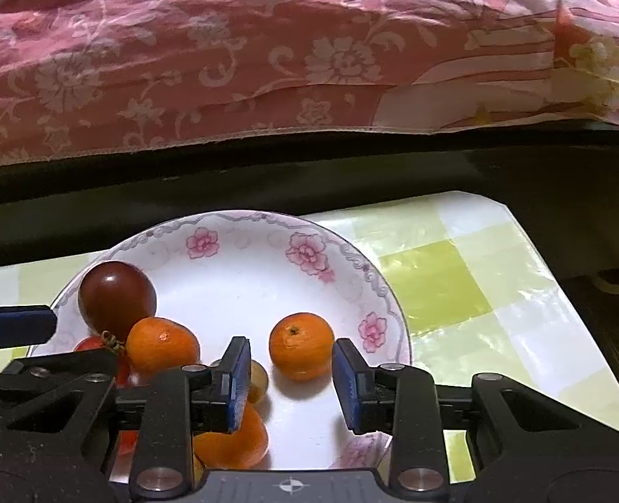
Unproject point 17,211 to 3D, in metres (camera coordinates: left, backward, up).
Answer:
(0.200, -0.258, 0.027)

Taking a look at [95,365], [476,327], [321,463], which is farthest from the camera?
[476,327]

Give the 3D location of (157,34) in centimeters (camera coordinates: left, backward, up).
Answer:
(8.6, -22.2, 12.3)

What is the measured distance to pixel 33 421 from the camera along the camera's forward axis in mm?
68

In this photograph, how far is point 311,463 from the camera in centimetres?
17.2

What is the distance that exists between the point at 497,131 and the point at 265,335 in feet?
0.681

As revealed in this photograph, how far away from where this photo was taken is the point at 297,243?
241 mm

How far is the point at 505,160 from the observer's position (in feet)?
0.944

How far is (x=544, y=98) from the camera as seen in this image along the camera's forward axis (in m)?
0.267

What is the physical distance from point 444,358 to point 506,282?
0.063 meters

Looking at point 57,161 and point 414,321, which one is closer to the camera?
point 414,321

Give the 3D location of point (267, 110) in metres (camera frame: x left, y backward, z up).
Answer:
(0.025, -0.254, 0.083)

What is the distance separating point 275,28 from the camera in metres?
0.228

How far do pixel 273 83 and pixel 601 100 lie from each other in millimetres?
240

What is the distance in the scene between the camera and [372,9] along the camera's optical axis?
0.227 m

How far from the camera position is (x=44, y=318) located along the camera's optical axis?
17.9cm

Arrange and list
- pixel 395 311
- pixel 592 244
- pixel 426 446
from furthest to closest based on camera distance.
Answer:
1. pixel 592 244
2. pixel 395 311
3. pixel 426 446

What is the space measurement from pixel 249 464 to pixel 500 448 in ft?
0.387

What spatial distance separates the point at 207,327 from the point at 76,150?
0.143m

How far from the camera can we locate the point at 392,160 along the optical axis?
0.903ft

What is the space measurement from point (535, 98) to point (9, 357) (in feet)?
1.259

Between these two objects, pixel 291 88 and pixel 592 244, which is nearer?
pixel 291 88

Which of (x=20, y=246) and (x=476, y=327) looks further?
(x=20, y=246)
